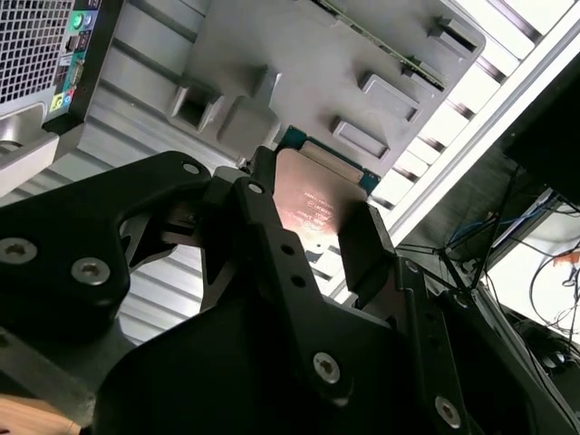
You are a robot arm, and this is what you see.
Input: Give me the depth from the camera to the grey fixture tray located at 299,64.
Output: 31.6 centimeters
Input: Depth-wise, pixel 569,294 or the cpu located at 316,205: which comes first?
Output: the cpu located at 316,205
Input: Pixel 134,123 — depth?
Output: 35.1 centimeters
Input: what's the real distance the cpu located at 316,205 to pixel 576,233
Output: 147.9 centimeters
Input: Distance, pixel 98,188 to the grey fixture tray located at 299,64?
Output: 27.2 centimeters
